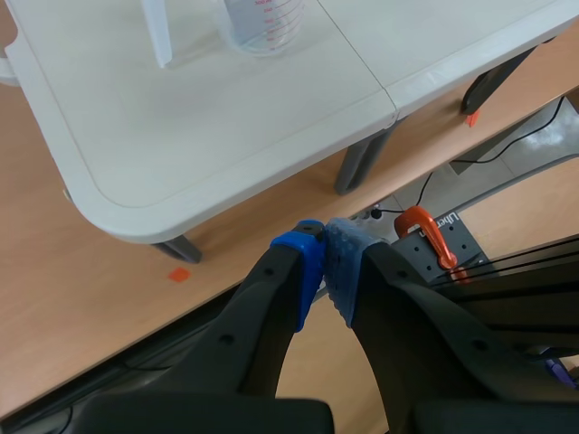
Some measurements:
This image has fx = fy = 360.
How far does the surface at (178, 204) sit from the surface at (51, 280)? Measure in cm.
32.2
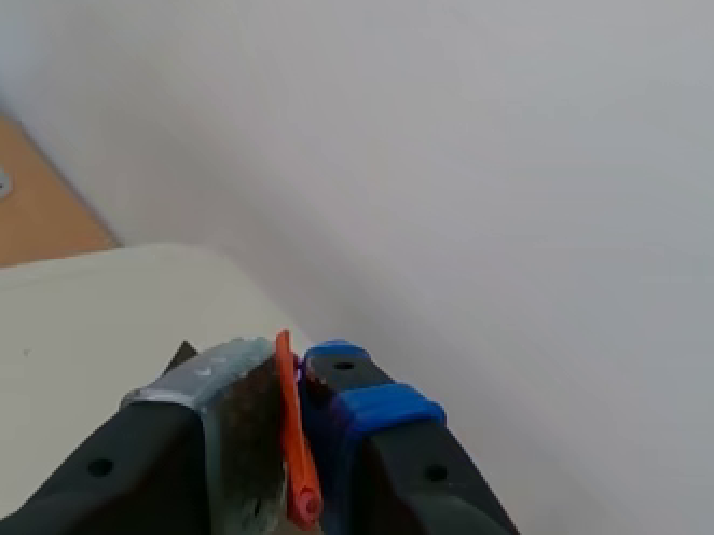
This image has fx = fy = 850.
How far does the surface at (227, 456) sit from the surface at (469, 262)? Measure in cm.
60.1
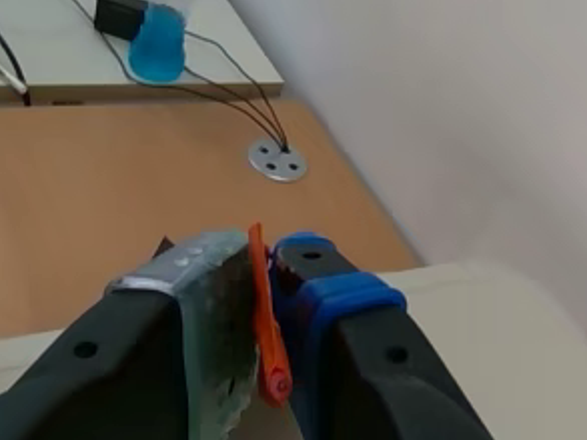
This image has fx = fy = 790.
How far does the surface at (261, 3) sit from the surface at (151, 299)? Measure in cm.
110.3
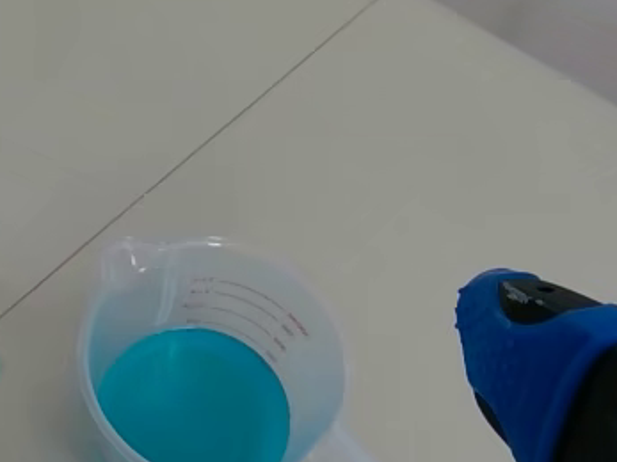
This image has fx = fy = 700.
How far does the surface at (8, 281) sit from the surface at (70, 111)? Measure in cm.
11.4
